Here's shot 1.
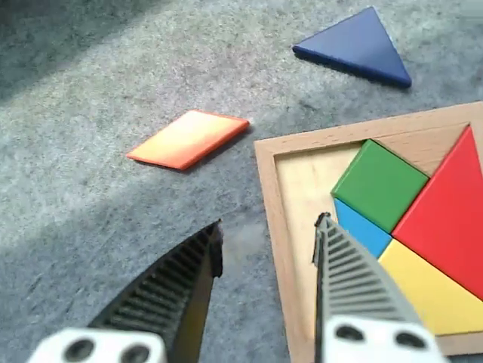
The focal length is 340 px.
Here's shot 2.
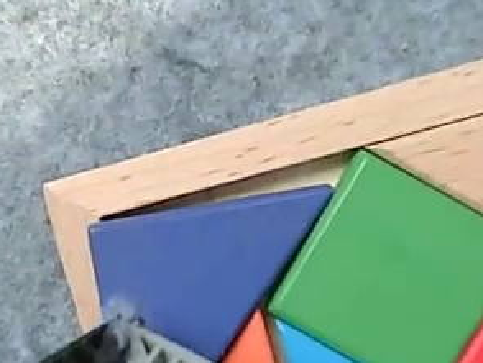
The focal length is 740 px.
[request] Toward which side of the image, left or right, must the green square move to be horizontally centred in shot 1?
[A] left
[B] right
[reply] A
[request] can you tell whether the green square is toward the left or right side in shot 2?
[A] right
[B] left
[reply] A
